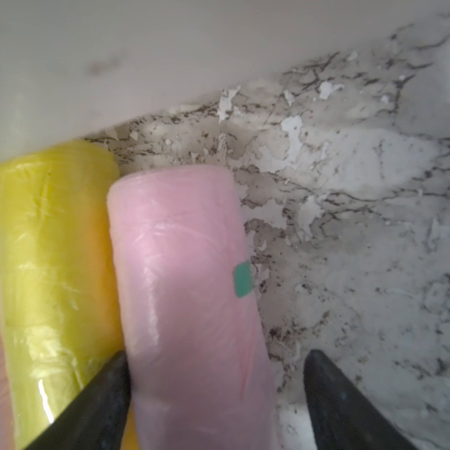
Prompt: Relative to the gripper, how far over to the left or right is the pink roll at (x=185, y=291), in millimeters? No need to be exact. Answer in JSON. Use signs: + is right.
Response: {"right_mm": -9}

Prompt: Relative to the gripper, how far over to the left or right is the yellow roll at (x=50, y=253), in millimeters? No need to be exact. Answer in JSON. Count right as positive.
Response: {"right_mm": -60}

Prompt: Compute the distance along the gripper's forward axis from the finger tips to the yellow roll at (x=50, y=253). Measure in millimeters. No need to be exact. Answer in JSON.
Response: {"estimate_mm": 14}

